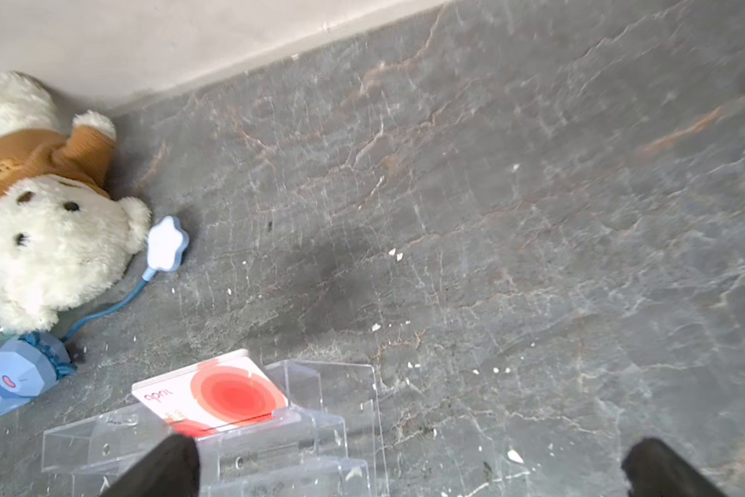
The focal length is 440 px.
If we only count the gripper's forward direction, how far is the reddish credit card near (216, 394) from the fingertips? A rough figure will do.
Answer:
5 inches
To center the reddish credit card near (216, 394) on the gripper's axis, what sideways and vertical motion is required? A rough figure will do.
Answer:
left by 4 inches, down by 4 inches
